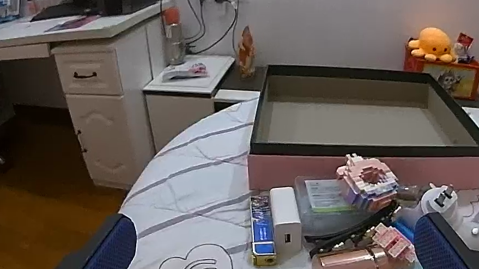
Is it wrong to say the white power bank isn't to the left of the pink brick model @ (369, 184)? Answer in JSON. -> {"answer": "yes"}
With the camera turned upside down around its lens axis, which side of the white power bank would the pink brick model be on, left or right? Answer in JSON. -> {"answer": "left"}
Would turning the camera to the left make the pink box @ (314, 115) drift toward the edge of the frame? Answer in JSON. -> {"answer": "yes"}
